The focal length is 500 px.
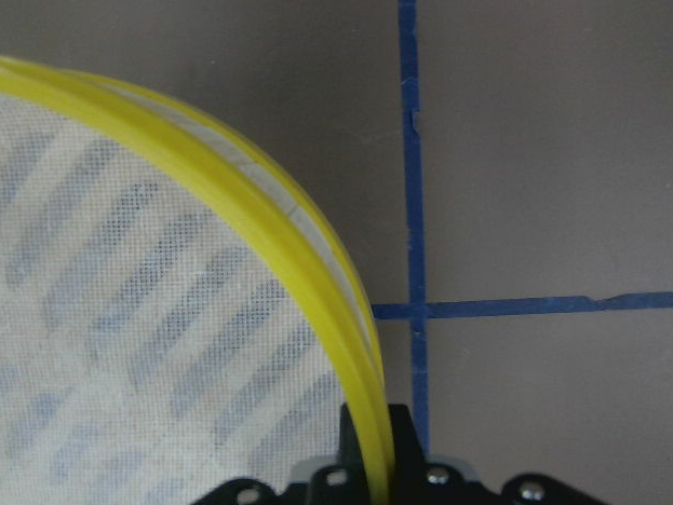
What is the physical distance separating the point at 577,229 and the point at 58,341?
27.4cm

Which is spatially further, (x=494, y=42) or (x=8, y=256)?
(x=494, y=42)

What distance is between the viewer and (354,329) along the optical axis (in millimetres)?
116

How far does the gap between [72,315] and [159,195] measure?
0.152 ft

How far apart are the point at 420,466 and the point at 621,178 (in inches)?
9.73

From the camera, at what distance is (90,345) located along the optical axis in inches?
5.96

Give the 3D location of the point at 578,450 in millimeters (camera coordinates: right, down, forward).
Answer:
(155, 127, 321)

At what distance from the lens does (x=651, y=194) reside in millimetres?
295

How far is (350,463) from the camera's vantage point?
12.2 cm

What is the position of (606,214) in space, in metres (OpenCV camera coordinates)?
(0.160, -0.023, 0.297)

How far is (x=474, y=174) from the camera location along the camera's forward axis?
0.294 m

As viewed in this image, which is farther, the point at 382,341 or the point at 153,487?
the point at 382,341

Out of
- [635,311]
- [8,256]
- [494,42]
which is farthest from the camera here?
[635,311]

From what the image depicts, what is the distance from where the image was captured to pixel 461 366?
1.024ft

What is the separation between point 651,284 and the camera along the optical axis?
11.94 inches

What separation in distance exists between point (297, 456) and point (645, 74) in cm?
28.1

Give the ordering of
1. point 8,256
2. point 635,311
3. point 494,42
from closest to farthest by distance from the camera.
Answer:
1. point 8,256
2. point 494,42
3. point 635,311

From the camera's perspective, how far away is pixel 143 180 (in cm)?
13.9

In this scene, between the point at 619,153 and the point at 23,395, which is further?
the point at 619,153

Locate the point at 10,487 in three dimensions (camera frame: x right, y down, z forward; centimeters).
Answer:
(-10.6, 7.6, 16.1)

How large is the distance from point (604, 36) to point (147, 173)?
267 millimetres

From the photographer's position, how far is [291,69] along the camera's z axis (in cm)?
28.6

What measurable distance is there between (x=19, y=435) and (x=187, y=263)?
0.263 feet
